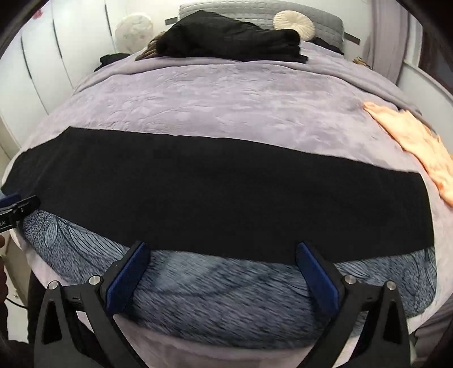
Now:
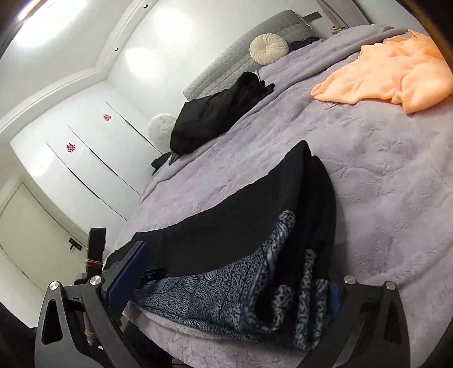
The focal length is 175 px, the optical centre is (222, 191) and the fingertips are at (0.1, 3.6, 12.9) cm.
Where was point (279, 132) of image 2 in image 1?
[335, 110]
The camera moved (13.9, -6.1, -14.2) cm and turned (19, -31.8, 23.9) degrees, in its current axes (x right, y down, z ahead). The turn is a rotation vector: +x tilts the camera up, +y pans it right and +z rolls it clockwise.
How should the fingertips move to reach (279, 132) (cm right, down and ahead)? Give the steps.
In image 1: (335, 110)
Lens distortion: too large to triangulate
Depth by eye ≈ 30.1 cm
Right of the camera ≈ 10.6 cm
Down from the camera ≈ -11.2 cm
From the fingertips = (right, down, depth) − fingertips = (10.6, -11.2, 30.1) − (0.1, 3.6, 12.9) = (10.5, -14.8, 17.2) cm
Between the fingers? no
